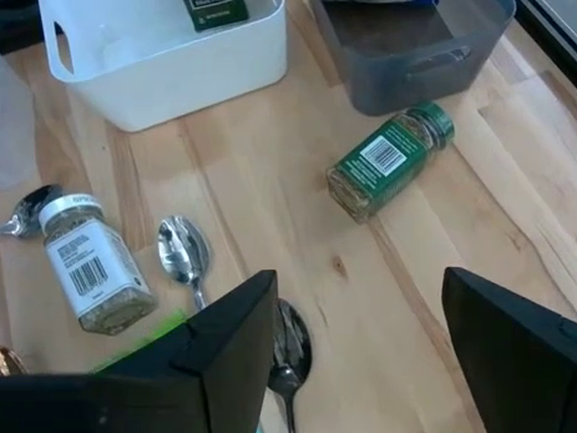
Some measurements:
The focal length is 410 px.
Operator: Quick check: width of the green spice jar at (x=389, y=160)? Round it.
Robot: Somewhere near 0.05 m.
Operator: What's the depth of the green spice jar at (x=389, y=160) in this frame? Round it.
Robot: I'd estimate 0.31 m.
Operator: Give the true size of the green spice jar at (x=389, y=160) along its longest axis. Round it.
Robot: My estimate is 0.11 m.
